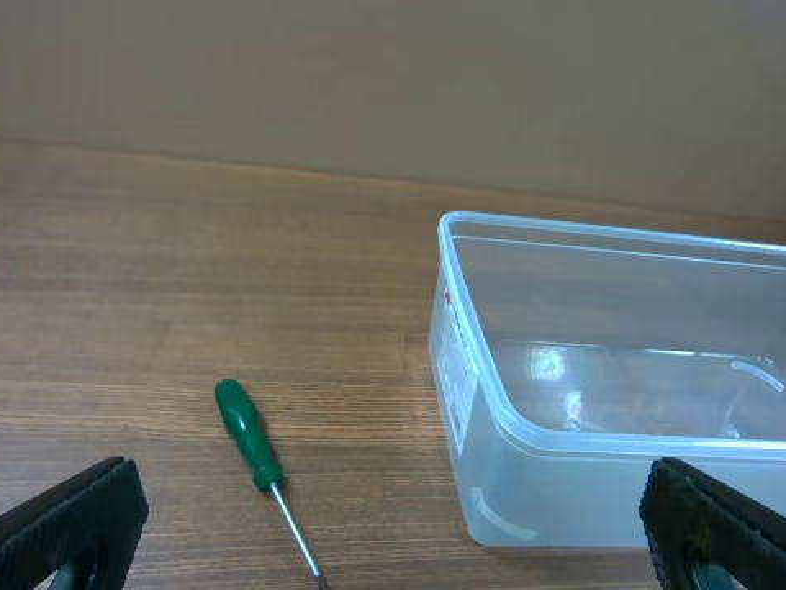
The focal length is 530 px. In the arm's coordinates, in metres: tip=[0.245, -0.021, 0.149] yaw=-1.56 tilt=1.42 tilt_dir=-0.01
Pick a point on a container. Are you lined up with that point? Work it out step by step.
Container: pixel (634, 344)
Where the gripper would land if lowered vertically: below the picture
Offset right in the picture ≈ 0.204 m
Offset up in the picture ≈ 0.251 m
Picture right, in the arm's axes = (cos(yaw), sin(yaw)) = (cos(-1.56), sin(-1.56)) = (0.011, -1.000)
Picture up, in the arm's axes = (-sin(yaw), cos(yaw)) = (1.000, 0.011)
Move = offset right × picture right + offset up × picture up = 0.204 × (0.011, -1.000) + 0.251 × (1.000, 0.011) = (0.253, -0.201) m
Goal = tip + move = (0.245, -0.021) + (0.253, -0.201) = (0.498, -0.222) m
Length of the move = √(0.253² + (-0.201)²) = 0.323 m
Lined up (within 0.02 m)? 0.323 ≥ 0.02, so no
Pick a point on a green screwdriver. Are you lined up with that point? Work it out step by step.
Green screwdriver: pixel (241, 417)
Where the gripper would land if lowered vertically: below the picture
Offset right in the picture ≈ -0.063 m
Offset up in the picture ≈ 0.139 m
Picture right, in the arm's axes = (cos(yaw), sin(yaw)) = (cos(-1.56), sin(-1.56)) = (0.011, -1.000)
Picture up, in the arm's axes = (-sin(yaw), cos(yaw)) = (1.000, 0.011)
Move = offset right × picture right + offset up × picture up = -0.063 × (0.011, -1.000) + 0.139 × (1.000, 0.011) = (0.138, 0.065) m
Goal = tip + move = (0.245, -0.021) + (0.138, 0.065) = (0.383, 0.044) m
Length of the move = √(0.138² + 0.065²) = 0.153 m
Lined up (within 0.02 m)? 0.153 ≥ 0.02, so no
